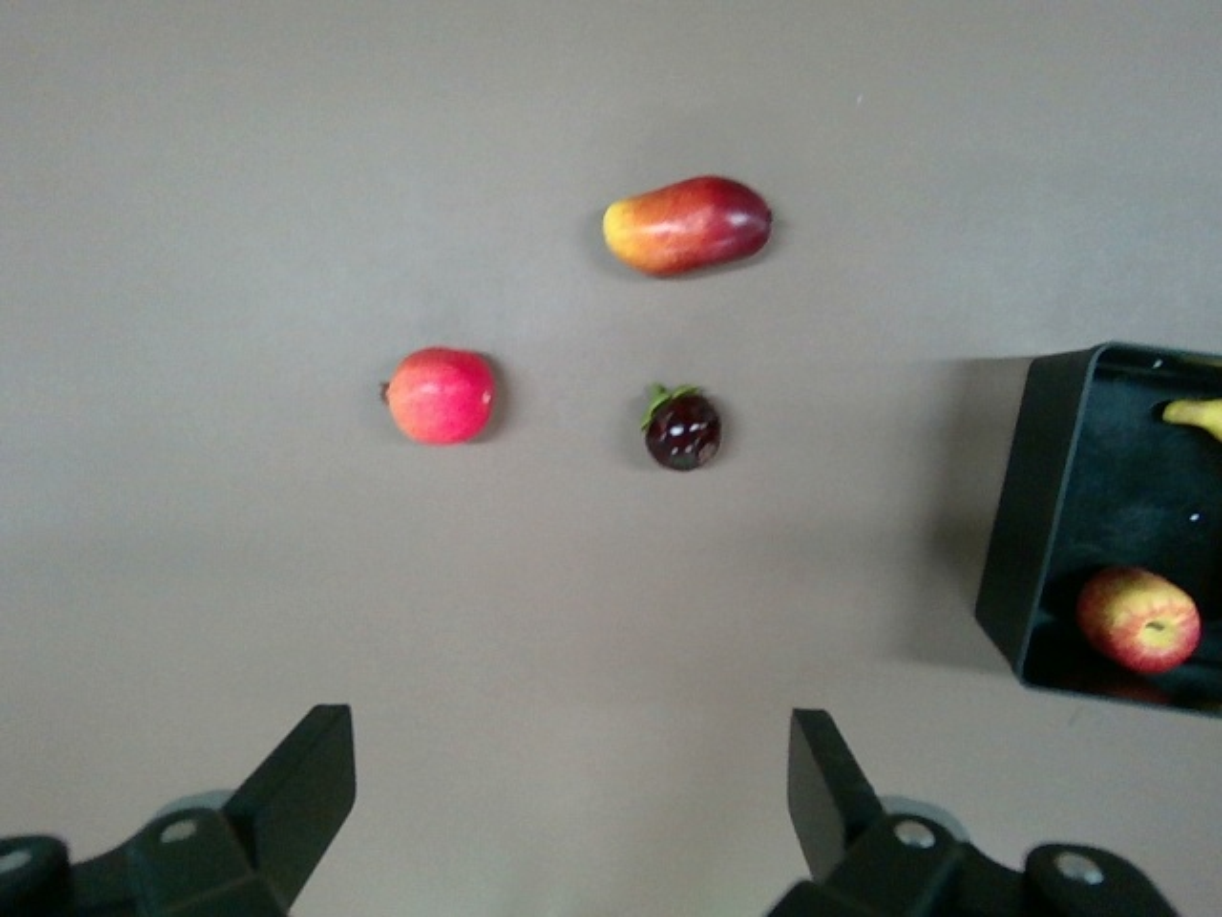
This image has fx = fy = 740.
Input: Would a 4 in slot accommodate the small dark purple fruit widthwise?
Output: yes
